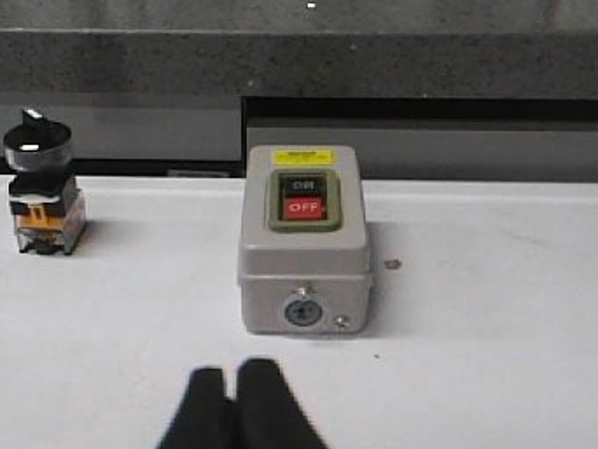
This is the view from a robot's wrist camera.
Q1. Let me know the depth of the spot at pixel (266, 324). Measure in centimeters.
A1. The camera is 38.9 cm from the spot at pixel (266, 324).

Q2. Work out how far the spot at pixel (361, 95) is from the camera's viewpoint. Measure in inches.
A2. 18.9 in or so.

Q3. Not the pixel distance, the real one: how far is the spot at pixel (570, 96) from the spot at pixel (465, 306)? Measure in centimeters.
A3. About 14.4 cm.

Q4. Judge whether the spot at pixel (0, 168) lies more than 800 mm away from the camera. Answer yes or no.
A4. No.

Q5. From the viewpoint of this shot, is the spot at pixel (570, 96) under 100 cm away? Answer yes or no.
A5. Yes.

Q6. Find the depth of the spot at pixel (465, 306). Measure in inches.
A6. About 16.2 in from the camera.

